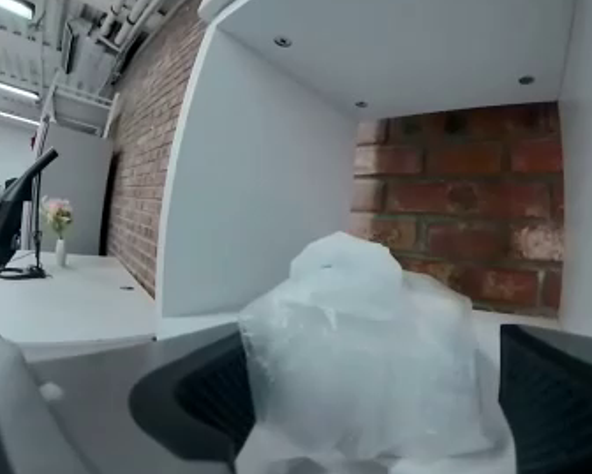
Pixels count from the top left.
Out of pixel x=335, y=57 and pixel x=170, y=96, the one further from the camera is pixel x=170, y=96.
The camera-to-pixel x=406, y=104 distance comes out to twenty-six centimetres.
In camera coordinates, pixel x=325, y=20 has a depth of sixteen centimetres.
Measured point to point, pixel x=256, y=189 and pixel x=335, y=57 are fourteen centimetres apart.
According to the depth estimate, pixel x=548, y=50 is eleven centimetres from the camera.
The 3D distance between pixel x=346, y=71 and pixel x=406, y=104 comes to nine centimetres.
